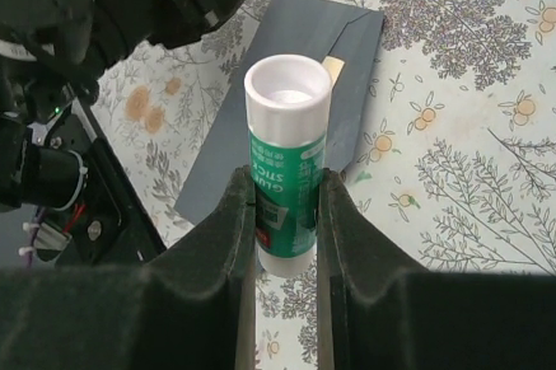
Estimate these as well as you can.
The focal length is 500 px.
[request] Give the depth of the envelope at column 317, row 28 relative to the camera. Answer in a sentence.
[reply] I'd say 41 centimetres.
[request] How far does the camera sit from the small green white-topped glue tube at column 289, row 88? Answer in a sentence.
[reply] The depth is 12 centimetres.
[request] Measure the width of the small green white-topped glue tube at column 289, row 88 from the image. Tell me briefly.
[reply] Around 2 centimetres across.
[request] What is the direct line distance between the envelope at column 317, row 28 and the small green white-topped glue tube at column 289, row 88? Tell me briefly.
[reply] About 30 centimetres apart.
